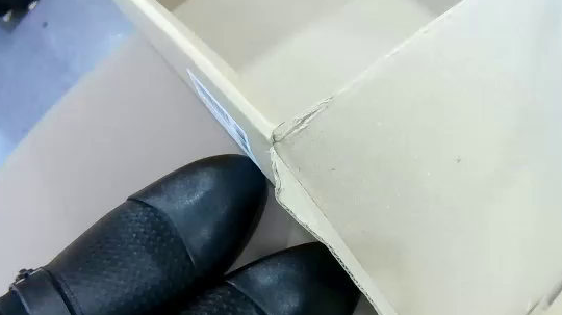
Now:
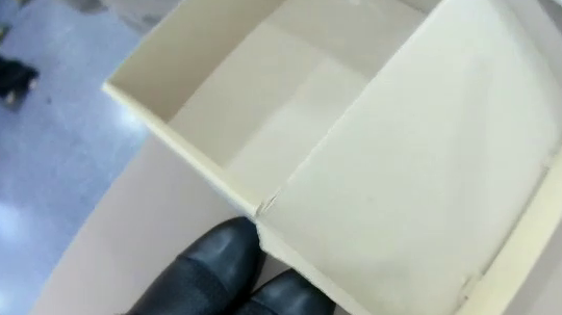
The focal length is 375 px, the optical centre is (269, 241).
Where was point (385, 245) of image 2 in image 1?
[458, 238]
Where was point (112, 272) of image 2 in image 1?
[44, 208]
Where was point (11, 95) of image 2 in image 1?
[9, 14]
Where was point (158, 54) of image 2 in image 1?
out of view
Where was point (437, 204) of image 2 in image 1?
[530, 193]
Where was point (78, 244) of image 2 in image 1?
[11, 165]
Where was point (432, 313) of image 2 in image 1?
out of view
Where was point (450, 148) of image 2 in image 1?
[557, 120]
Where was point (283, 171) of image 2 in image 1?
[305, 105]
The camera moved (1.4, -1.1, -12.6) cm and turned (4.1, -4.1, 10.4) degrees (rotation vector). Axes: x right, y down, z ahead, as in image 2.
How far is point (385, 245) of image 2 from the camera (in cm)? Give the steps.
In image 1: (458, 238)
Lens distortion: too large to triangulate
Depth by eye: about 29.4 cm
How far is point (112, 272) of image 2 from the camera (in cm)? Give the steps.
In image 1: (44, 208)
Lens distortion: too large to triangulate
Depth by eye: about 42.5 cm
